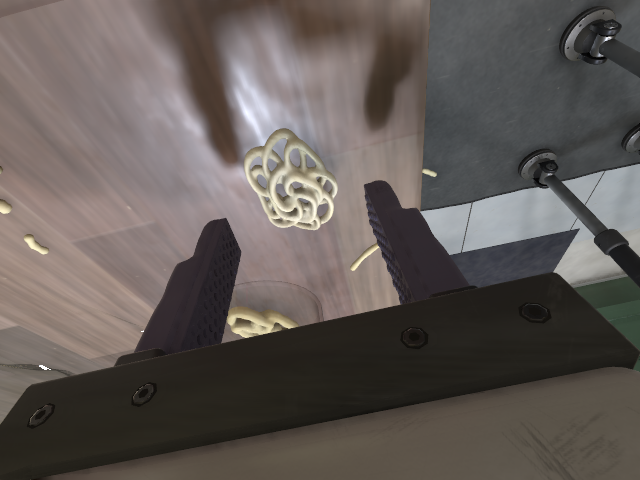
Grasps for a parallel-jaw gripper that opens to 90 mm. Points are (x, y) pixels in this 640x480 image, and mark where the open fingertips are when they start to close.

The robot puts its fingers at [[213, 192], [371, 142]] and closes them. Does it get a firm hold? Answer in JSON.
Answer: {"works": true}

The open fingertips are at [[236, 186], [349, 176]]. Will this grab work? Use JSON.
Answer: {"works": true}

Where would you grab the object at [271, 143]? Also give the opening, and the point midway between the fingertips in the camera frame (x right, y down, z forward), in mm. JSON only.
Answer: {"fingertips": [[239, 199], [355, 171]], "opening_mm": 63, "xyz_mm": [-12, -29, 178]}

